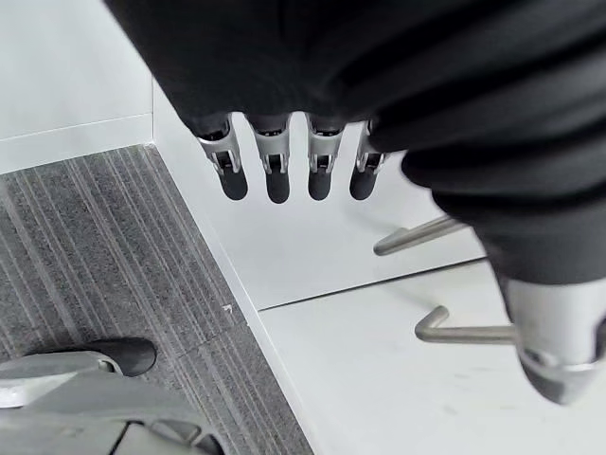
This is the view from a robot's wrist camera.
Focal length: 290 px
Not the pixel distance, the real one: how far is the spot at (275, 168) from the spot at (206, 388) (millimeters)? about 588 millimeters
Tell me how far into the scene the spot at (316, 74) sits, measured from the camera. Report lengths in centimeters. about 6.6 centimeters
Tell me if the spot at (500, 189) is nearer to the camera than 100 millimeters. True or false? true
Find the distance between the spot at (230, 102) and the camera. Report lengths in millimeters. about 80 millimeters
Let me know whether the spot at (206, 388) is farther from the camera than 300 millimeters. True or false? true
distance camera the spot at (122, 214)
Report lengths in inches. about 22.5 inches
